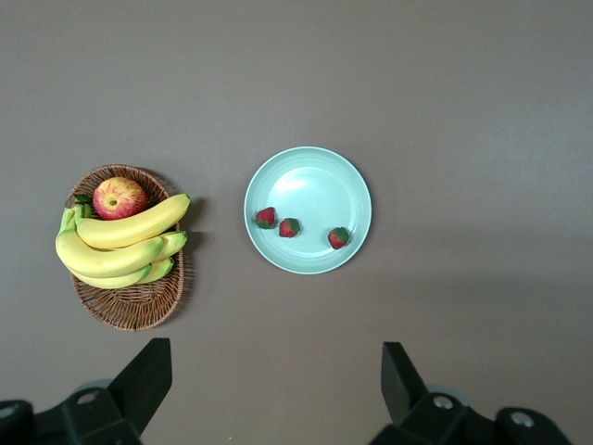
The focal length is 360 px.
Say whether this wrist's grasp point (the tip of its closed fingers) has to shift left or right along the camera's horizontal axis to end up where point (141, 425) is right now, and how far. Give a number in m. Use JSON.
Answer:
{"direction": "left", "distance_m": 0.044}

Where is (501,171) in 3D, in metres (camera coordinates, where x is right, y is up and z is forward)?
(0.309, 0.083, 0.544)

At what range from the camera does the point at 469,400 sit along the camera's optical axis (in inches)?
23.17

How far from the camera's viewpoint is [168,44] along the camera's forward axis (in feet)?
1.922

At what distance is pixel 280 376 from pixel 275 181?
338 mm

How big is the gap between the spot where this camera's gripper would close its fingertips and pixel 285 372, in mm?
496

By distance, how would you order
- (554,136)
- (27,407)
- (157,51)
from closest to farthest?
(27,407)
(554,136)
(157,51)

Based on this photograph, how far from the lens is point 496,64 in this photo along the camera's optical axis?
1.738 feet

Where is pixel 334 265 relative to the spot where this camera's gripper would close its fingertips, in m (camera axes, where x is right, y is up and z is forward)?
(0.065, 0.001, 0.404)

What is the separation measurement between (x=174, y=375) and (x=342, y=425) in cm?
31.2

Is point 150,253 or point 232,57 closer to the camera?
point 150,253

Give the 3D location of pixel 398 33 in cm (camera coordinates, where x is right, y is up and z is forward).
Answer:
(15.1, 29.3, 54.2)

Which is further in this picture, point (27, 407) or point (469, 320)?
point (469, 320)

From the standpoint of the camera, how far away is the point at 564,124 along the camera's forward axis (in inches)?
20.75

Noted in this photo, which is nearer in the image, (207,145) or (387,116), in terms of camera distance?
(387,116)

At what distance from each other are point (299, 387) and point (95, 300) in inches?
15.24

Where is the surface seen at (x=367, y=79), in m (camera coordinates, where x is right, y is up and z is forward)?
(0.105, 0.228, 0.554)

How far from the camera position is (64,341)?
26.42 inches

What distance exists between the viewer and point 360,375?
0.607 metres

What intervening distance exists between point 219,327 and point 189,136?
13.06 inches

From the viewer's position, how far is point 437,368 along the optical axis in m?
0.589

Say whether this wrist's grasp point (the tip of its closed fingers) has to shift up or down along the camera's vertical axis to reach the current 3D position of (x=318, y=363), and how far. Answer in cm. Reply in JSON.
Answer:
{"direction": "down", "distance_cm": 17.3}

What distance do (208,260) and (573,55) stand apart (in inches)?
25.22

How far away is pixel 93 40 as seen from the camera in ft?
1.969

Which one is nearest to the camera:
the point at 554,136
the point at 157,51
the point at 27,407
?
the point at 27,407

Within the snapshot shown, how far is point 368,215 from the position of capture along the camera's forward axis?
553mm

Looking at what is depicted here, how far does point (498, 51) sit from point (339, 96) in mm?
241
